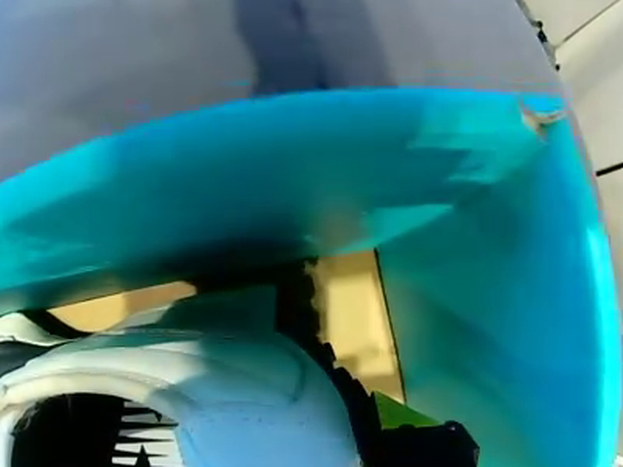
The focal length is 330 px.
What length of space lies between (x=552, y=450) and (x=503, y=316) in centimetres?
4.0

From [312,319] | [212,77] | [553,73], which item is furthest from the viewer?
[553,73]

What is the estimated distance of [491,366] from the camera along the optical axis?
8.2 centimetres

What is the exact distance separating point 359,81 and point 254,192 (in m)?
0.174

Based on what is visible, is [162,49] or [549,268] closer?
[549,268]

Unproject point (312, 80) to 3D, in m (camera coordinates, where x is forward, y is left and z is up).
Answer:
(0.203, 0.002, 0.102)

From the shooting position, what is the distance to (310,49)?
20.8 cm

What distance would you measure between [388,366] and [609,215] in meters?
1.147

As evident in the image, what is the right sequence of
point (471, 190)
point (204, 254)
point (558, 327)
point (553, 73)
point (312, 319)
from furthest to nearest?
point (553, 73) → point (312, 319) → point (204, 254) → point (471, 190) → point (558, 327)

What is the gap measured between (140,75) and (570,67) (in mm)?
1610

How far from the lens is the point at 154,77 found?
0.637 ft

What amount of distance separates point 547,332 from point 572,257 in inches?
0.79

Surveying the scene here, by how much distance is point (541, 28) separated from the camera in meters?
1.159

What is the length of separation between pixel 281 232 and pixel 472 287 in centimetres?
6.2

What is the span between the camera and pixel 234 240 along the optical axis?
0.103 m

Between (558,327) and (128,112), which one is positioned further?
(128,112)

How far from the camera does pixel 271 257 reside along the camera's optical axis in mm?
148

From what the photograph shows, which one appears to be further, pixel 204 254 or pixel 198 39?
pixel 198 39

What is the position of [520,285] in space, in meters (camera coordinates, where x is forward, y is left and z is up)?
(0.066, -0.049, -0.011)

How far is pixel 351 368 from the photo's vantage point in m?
0.168

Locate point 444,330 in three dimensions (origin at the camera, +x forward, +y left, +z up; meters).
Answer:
(0.111, -0.049, -0.036)

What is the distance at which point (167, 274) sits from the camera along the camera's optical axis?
0.138 meters

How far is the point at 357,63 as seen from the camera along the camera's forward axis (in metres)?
0.209
